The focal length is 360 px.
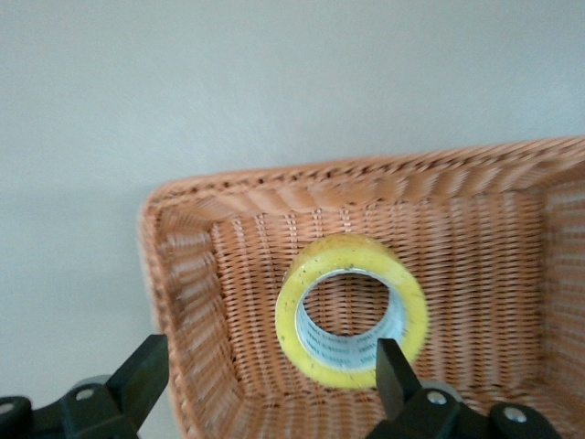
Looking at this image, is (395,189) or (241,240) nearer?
(395,189)

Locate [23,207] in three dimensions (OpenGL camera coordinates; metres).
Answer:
(-0.255, 0.015, -0.329)

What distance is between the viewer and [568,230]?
0.883 ft

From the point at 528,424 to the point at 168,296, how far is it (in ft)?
0.78

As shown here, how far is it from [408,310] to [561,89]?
21.4cm

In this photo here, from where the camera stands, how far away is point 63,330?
13.71 inches

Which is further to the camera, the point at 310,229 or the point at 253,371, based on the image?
the point at 253,371

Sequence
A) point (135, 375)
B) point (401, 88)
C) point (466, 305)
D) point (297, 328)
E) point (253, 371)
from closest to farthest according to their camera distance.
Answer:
point (135, 375)
point (297, 328)
point (401, 88)
point (466, 305)
point (253, 371)

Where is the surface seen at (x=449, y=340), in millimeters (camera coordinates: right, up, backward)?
(138, -105, -316)

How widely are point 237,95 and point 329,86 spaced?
77 mm

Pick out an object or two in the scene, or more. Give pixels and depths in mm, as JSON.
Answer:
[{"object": "tape", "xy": [352, 312], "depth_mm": 321}]

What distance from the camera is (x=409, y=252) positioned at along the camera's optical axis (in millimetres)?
304

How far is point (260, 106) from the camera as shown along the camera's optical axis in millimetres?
297

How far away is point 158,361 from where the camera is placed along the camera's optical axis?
0.14 meters

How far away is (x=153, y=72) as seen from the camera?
0.982ft

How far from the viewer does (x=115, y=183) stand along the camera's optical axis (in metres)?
0.32

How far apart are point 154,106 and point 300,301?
20.7 cm

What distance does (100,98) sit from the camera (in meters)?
0.31
